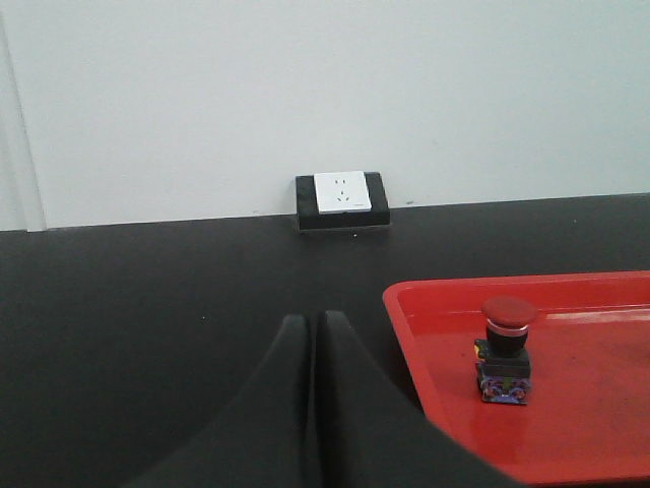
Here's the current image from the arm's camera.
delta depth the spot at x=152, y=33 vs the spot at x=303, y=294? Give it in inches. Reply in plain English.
It's 7.3 inches farther away.

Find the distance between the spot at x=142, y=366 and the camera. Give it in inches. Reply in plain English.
It's 18.1 inches away.

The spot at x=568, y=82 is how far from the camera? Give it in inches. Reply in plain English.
Close to 33.5 inches.

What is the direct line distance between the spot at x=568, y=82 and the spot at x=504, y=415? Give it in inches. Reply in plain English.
roughly 26.5 inches

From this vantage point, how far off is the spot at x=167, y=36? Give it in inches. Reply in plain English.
It's 30.5 inches away.

